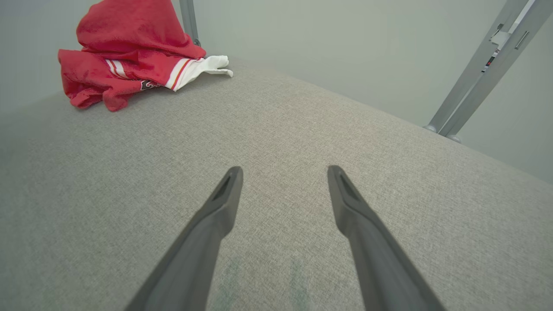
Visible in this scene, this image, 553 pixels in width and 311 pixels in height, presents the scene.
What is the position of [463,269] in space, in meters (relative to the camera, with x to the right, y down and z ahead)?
(0.158, 0.096, 0.171)

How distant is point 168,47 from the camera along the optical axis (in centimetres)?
34.8

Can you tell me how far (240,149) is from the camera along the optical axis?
25.3 cm

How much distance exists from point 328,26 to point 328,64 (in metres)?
0.10

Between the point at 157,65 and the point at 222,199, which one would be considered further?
the point at 157,65

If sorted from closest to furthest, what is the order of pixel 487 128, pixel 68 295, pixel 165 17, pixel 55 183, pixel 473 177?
pixel 68 295 < pixel 55 183 < pixel 473 177 < pixel 165 17 < pixel 487 128

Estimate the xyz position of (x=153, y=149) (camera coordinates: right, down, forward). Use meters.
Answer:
(-0.143, -0.006, 0.247)

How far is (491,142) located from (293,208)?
0.63 m

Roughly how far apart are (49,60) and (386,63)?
36.04 inches

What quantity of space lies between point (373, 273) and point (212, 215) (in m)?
0.06

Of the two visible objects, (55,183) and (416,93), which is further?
(416,93)

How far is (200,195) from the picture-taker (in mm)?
207

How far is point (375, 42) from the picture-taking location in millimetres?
556

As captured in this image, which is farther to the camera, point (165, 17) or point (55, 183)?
point (165, 17)

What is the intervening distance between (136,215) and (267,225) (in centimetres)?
12.1

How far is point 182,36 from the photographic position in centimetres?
36.5

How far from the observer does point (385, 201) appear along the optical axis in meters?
0.21

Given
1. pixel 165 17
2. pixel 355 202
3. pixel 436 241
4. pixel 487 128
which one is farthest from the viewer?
pixel 487 128

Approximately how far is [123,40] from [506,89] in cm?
76.1

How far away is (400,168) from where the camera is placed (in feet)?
0.82

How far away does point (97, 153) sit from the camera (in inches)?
9.52

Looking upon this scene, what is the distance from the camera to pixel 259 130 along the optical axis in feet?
0.92

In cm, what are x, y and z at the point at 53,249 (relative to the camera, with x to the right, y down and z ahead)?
(-19.4, 8.2, 17.5)
